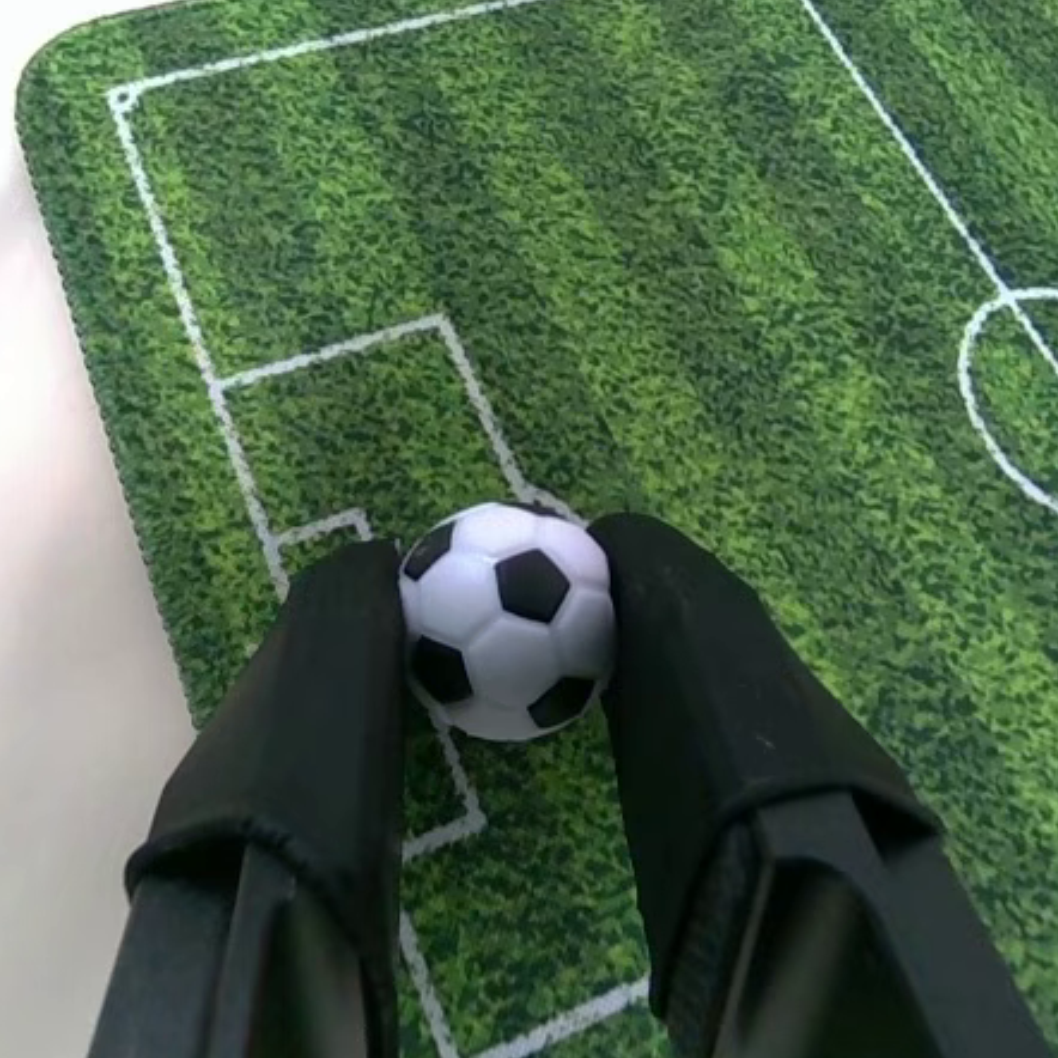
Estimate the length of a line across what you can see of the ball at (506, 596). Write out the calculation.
True size ≈ 2.2 cm
Edges: (506, 506), (506, 740)
Apparent size = 740 - 506 = 234 px
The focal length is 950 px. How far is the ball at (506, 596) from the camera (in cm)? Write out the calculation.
Distance = focal length · true size / apparent size = 950 · 2.2 / 234 = 8.9 cm
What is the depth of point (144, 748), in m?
0.105
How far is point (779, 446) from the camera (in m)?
0.120
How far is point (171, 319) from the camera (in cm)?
12.0
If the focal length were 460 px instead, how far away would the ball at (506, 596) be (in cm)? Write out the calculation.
Distance = focal length · true size / apparent size = 460 · 2.2 / 234 = 4.3 cm
